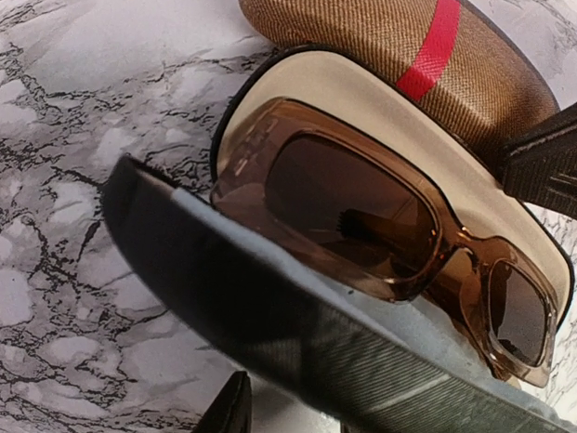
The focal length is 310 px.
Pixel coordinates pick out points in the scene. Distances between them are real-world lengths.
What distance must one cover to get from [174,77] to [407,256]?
0.098 m

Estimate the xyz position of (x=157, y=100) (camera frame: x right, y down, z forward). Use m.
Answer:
(-0.046, -0.041, 0.099)

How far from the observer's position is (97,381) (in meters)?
0.085

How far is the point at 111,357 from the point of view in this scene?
87 millimetres

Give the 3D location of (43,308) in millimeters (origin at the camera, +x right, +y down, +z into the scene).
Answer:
(-86, 32, 84)

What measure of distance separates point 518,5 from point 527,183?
0.198m

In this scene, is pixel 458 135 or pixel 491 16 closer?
pixel 458 135

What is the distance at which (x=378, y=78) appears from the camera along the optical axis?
8.3cm

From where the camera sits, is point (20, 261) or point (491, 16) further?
point (491, 16)

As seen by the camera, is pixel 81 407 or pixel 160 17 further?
pixel 160 17

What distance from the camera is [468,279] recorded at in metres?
0.084

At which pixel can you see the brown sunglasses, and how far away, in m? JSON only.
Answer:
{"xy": [360, 215], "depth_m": 0.080}

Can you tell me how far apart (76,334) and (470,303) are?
129mm

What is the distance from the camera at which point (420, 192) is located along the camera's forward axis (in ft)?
0.278

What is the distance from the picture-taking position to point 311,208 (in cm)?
7.8

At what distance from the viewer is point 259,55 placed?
4.28 inches

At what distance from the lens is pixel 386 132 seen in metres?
0.085

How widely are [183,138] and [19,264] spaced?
7.6 cm
